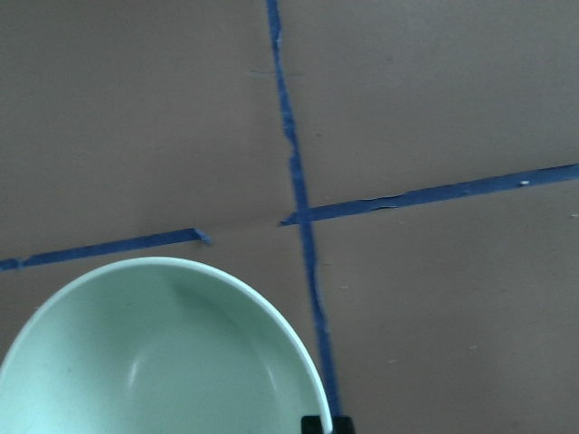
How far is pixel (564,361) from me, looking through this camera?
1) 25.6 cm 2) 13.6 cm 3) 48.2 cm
1
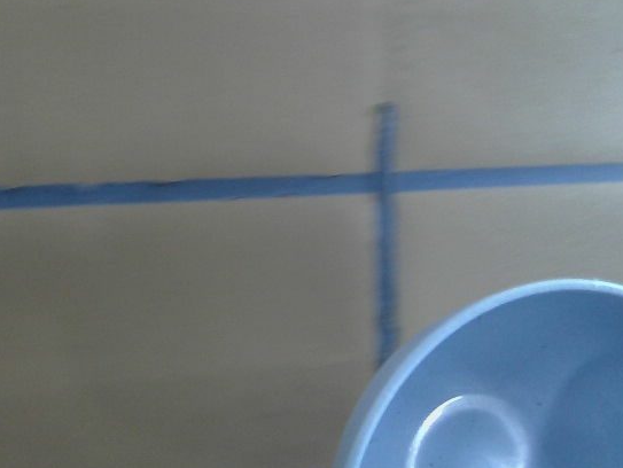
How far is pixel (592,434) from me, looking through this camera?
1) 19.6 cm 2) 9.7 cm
1
